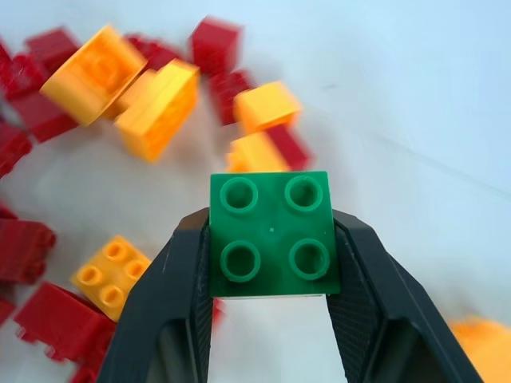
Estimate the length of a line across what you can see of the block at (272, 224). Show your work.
Actual size ≈ 3.3 cm
Endpoints: (271, 172), (274, 295)
Size in pixels = √((274 − 271)² + (295 − 172)²) = 123 px
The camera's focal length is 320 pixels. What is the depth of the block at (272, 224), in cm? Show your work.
Depth = focal length × actual size / size in pixels = 320 × 3.3 / 123 = 8.6 cm
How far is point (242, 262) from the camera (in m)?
0.08
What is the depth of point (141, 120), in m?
0.18
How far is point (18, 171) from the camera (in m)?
0.19
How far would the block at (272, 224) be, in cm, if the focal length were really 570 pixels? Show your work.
Depth = focal length × actual size / size in pixels = 570 × 3.3 / 123 = 15.3 cm
